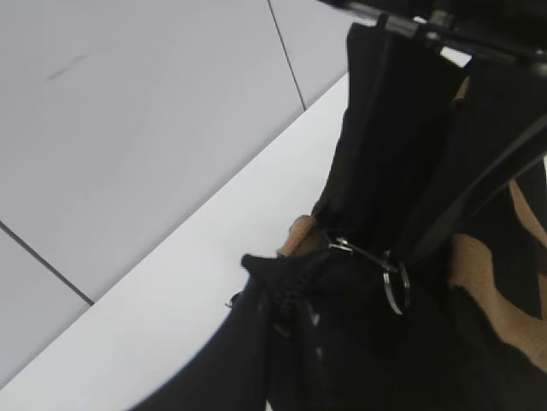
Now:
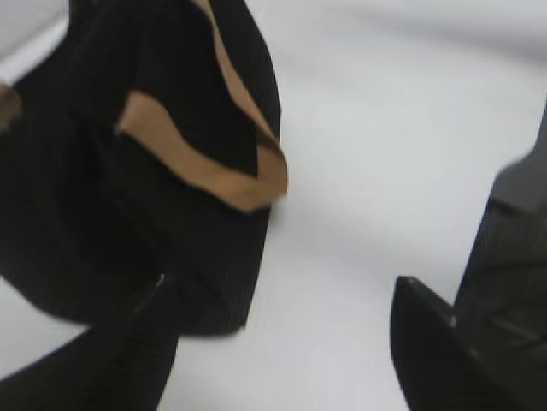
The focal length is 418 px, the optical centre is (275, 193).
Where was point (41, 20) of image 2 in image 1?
[272, 132]
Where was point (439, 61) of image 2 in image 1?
out of view
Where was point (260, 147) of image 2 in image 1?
[545, 279]
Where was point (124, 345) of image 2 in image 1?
on the gripper
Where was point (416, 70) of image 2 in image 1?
out of view
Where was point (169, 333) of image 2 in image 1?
on the gripper
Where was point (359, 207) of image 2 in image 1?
out of view
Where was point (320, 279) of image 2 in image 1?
out of view
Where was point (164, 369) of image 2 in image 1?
on the gripper
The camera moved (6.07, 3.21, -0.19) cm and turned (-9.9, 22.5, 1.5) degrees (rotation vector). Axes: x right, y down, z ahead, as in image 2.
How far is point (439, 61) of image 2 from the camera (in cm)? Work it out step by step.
Match in image 1: out of view, so can't triangulate
Depth by eye ≈ 43.4 cm
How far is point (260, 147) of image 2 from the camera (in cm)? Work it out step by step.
Match in image 1: (545, 279)
Lens distortion: small
Corrected for the turn = (545, 279) rotated by (9.9, -22.5, -1.5) degrees = (350, 194)
Parallax in x = 350 - 260 = 90 px
Pixels from centre = 350 - 275 = 75 px
Depth = (focal length × move right - pixels from centre × move ahead) / parallax = (418 × 6.07 - 75 × (-0.19)) / 90 = (2537.26 - (-14.25)) / 90 = 2551.51 / 90 = 28.4 cm
